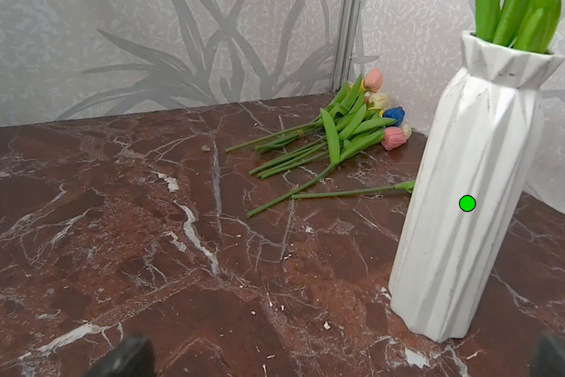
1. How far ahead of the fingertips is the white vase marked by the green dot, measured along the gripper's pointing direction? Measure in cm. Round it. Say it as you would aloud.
Seventeen centimetres
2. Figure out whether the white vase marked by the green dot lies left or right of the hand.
Right
